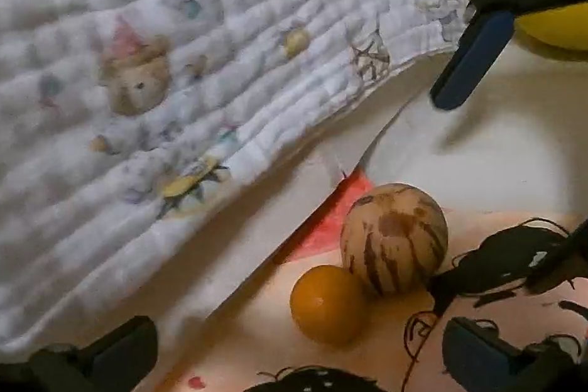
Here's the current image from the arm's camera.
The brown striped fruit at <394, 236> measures 5cm across.
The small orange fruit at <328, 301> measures 3cm across.
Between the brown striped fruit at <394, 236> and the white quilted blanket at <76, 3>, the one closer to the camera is the white quilted blanket.
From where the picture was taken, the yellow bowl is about 28cm away.
